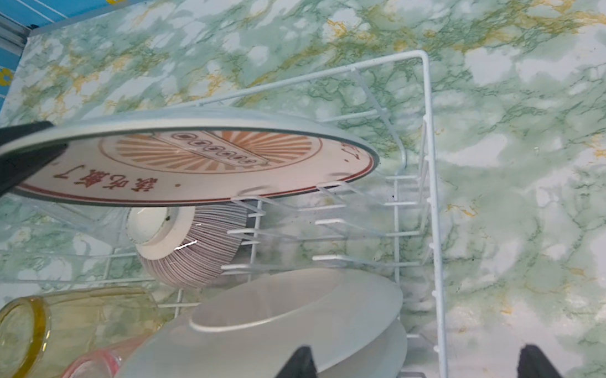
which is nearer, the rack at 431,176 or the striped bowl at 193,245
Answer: rack
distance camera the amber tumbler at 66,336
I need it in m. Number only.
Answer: 0.378
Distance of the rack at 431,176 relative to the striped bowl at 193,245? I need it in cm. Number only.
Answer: 24.2
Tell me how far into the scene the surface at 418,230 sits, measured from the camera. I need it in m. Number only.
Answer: 0.321
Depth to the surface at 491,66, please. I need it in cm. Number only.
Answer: 31.9
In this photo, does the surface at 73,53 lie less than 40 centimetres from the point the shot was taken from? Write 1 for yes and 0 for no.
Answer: 0
